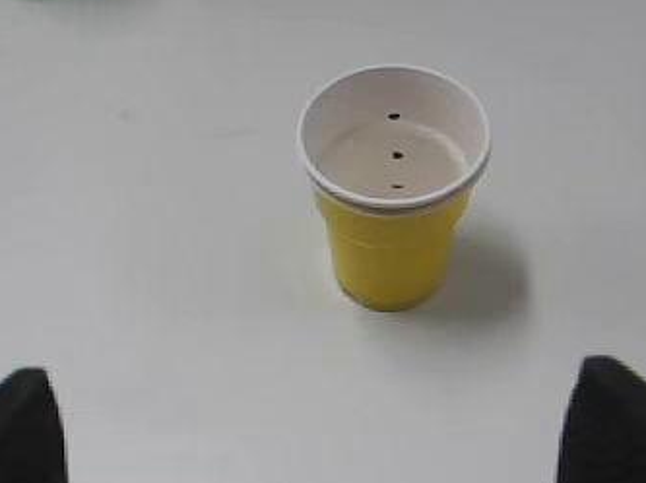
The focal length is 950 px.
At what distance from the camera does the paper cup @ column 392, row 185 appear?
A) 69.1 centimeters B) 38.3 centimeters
B) 38.3 centimeters
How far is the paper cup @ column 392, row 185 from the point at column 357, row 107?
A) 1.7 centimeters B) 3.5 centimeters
B) 3.5 centimeters
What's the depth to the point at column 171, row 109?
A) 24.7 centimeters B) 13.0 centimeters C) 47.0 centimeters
C) 47.0 centimeters
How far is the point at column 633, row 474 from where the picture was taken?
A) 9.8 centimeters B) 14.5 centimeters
A) 9.8 centimeters
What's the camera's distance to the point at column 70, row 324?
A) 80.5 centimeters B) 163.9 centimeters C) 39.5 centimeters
C) 39.5 centimeters
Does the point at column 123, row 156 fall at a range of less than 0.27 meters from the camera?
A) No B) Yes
A) No
